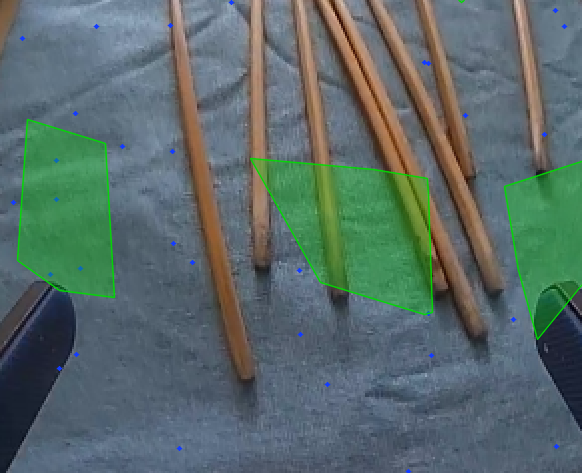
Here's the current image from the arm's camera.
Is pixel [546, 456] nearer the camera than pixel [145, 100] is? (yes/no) Yes.
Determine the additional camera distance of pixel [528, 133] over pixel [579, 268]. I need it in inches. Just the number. 1.4
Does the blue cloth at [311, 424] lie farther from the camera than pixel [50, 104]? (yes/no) No.
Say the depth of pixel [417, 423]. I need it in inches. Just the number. 7.8
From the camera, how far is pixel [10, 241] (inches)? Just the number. 9.2
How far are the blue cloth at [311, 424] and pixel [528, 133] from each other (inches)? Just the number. 7.0
